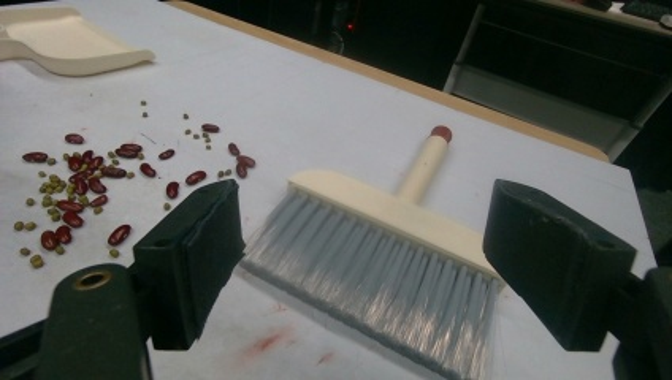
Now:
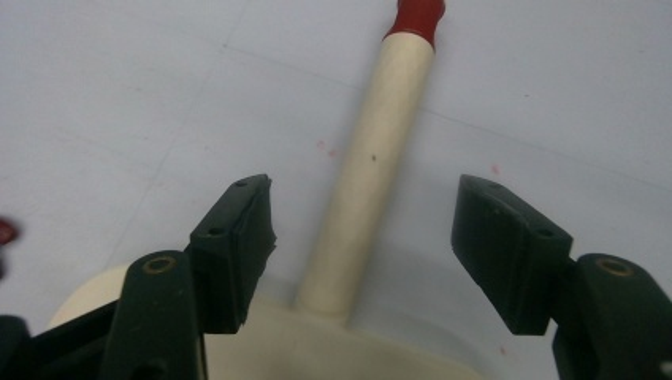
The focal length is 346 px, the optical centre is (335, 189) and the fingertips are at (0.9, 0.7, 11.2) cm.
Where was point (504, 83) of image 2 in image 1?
[482, 170]
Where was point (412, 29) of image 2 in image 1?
[440, 135]
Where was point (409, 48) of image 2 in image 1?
[439, 142]
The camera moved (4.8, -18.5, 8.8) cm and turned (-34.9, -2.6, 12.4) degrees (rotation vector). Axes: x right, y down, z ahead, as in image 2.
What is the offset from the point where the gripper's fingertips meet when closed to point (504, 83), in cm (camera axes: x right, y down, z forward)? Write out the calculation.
Same point in image 1: (482, 170)
Lens distortion: small
Corrected for the turn = (482, 170) rotated by (34.9, 2.6, -12.4) degrees = (512, -135)
Parallax in y = -135 - 83 = -218 px
Pixels from centre = -135 - 189 = -324 px
Depth = (focal length × move down - pixels from centre × move ahead) / parallax = (346 × (-18.5) - (-324) × 8.8) / (-218) = (-6401 - (-2851.2)) / (-218) = -3549.8 / (-218) = 16.3 cm
Right of the camera ≈ 8.1 cm
Down from the camera ≈ -5.1 cm
From the fingertips = (right, down, depth) - fingertips = (8.1, -5.1, 16.3) - (0.9, 0.7, 11.2) = (7.2, -5.8, 5.1) cm
Would closing now pinch that exact spot? no
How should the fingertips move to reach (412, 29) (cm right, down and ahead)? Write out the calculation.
Same point in image 1: (440, 135)
Lens distortion: small
Corrected for the turn = (440, 135) rotated by (34.9, 2.6, -12.4) degrees = (454, -184)
Parallax in y = -184 - 29 = -213 px
Pixels from centre = -184 - 189 = -373 px
Depth = (focal length × move down - pixels from centre × move ahead) / parallax = (346 × (-18.5) - (-373) × 8.8) / (-213) = (-6401 - (-3282.4)) / (-213) = -3118.6 / (-213) = 14.6 cm
Right of the camera = (x - centre x) × depth / focal length = (412 - 335) × 14.6 / 346 = 3.2 cm
Down from the camera = (y - centre y) × depth / focal length = (29 - 189) × 14.6 / 346 = -6.8 cm
From the fingertips = (right, down, depth) - fingertips = (3.2, -6.8, 14.6) - (0.9, 0.7, 11.2) = (2.3, -7.5, 3.4) cm
Would closing now pinch that exact spot? no
